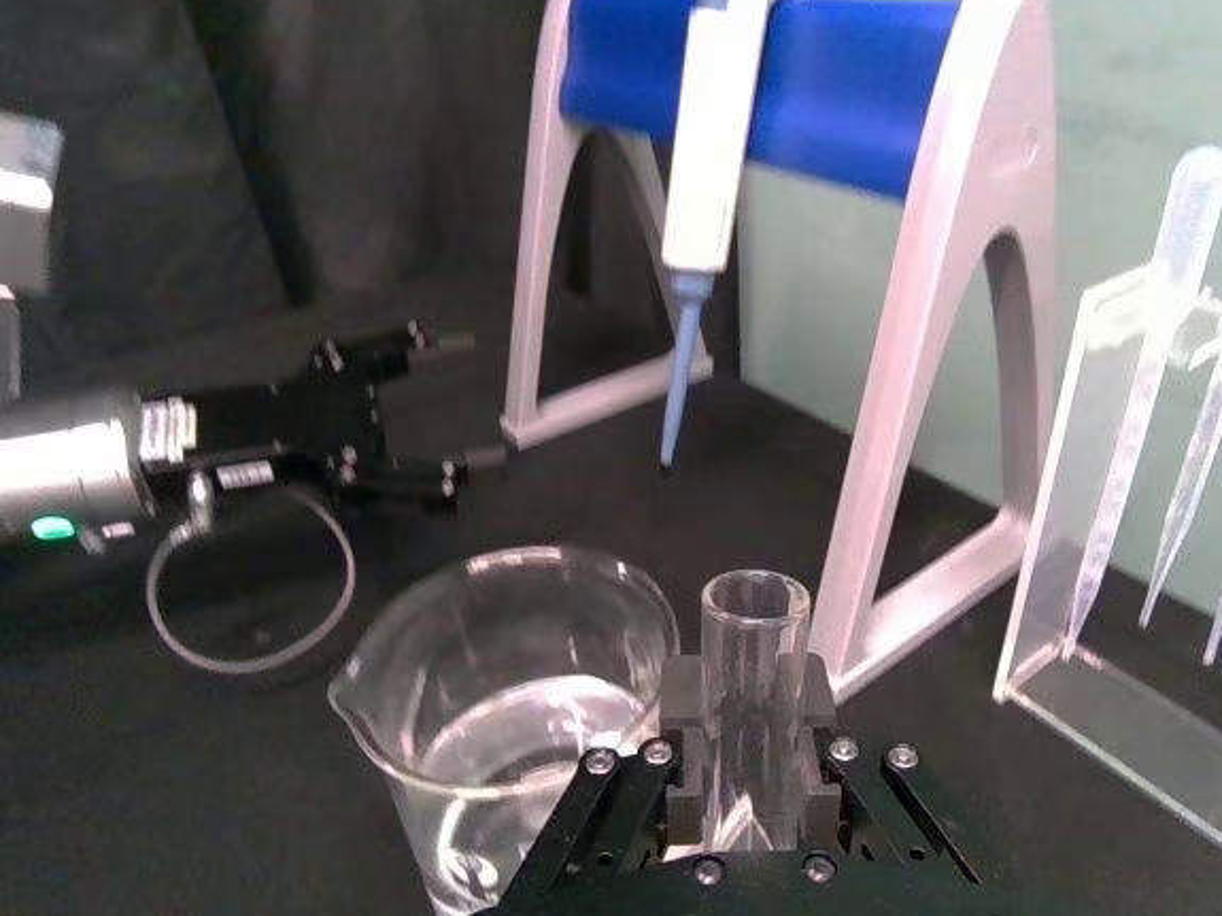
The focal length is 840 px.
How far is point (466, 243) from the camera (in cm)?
84.8
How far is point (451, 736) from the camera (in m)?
0.269
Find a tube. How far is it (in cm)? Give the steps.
Position in the image: (753, 647)
Edge pixels: (704, 709), (800, 709)
Apparent size = 800 − 704 = 96 px
Real size ≈ 1.6 cm
Depth = focal length × real size / apparent size = 840 × 1.6 / 96 = 14.0 cm
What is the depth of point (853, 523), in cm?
34.0
